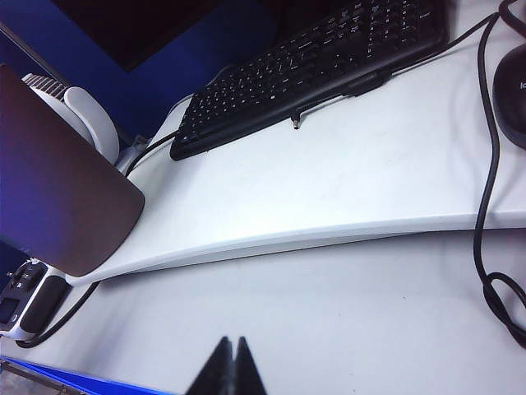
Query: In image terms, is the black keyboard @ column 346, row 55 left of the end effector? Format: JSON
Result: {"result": false}
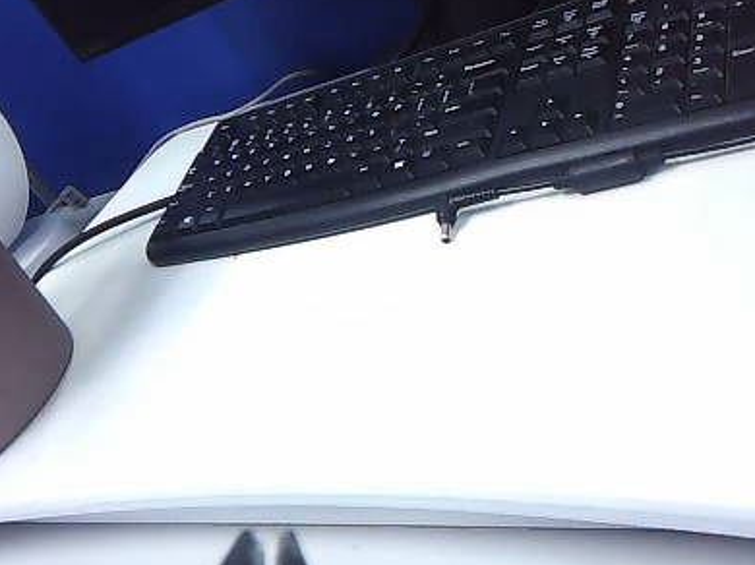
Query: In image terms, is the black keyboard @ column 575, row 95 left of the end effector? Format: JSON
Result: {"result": false}
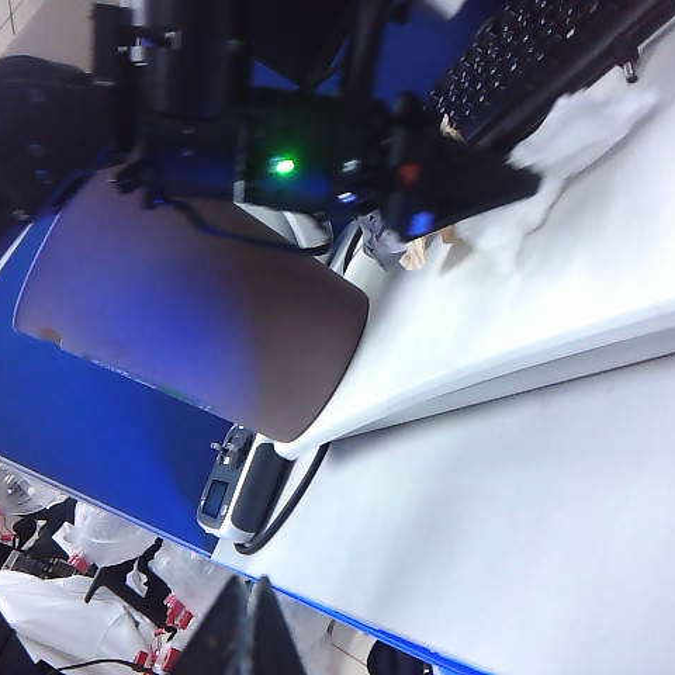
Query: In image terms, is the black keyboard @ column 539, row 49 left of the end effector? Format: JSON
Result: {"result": false}
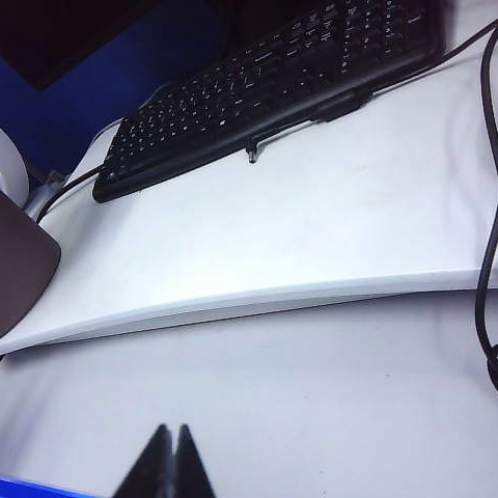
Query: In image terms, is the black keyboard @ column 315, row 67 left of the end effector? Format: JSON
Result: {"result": false}
